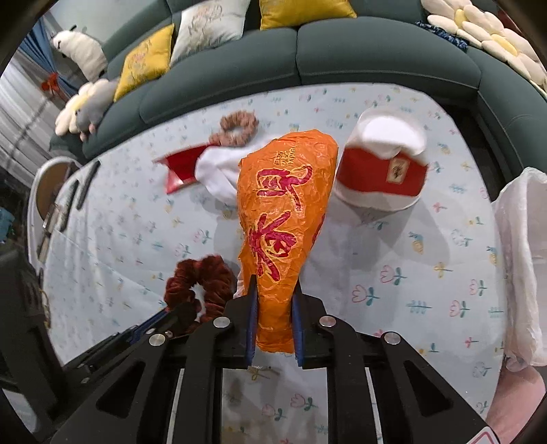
Checking: how far is the pinkish scrunchie at pixel (237, 127) from my camera right now (centimeters)? Leave out the unit.
=> 27.8
What's the z-distance of the green sofa at pixel (376, 61) from the camera (centimeters)? Leave out the unit.
=> 43.6
Could you figure out which of the spot at pixel (368, 361) and the spot at pixel (346, 301) is farther away?
=> spot at pixel (346, 301)
Of the two, the spot at pixel (138, 285) and the red-and-white tissue pack at pixel (382, 170), which one is farther back?
=> spot at pixel (138, 285)
Can you see whether the spot at pixel (204, 207) or the spot at pixel (287, 205) is farther from the camera?
=> spot at pixel (204, 207)
